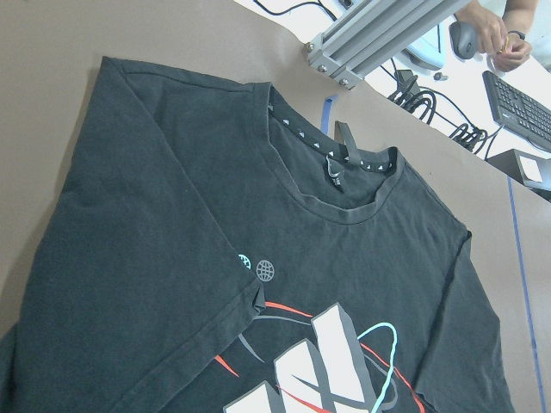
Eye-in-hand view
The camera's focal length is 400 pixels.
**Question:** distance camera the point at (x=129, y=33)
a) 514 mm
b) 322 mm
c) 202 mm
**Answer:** b

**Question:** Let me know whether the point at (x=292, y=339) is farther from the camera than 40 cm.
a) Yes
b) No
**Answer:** b

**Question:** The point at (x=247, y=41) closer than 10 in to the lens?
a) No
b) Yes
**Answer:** a

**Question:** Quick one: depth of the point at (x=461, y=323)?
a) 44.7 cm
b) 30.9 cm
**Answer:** a

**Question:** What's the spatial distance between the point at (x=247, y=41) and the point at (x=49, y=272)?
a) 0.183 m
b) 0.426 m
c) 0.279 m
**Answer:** c

